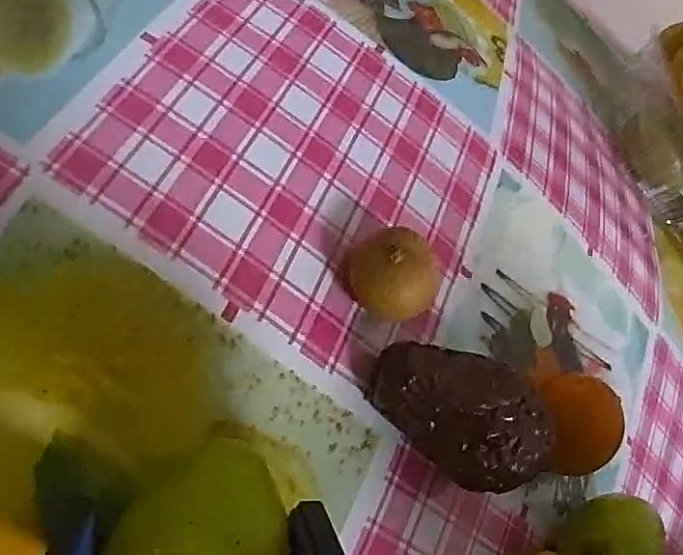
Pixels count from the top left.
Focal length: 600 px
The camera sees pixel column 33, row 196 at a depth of 128 mm.
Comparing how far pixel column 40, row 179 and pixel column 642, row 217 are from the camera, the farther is pixel column 642, row 217.
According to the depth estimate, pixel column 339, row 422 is 155 mm from the camera.
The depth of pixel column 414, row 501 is 161 mm.
